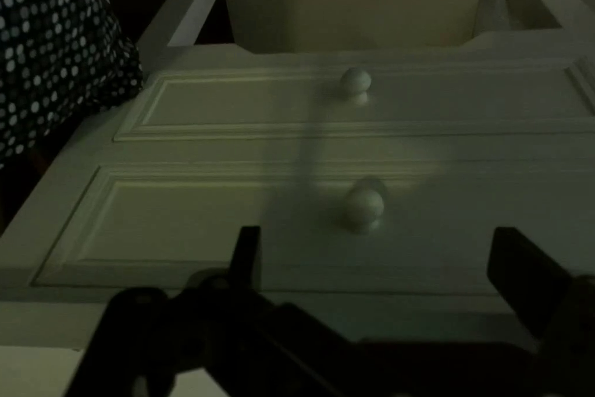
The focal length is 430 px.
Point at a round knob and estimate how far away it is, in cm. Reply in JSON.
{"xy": [356, 78], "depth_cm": 26.2}
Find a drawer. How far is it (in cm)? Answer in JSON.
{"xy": [149, 231], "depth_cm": 21.0}
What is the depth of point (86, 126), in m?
0.28
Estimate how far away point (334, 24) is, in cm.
62.8
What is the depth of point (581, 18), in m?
0.31
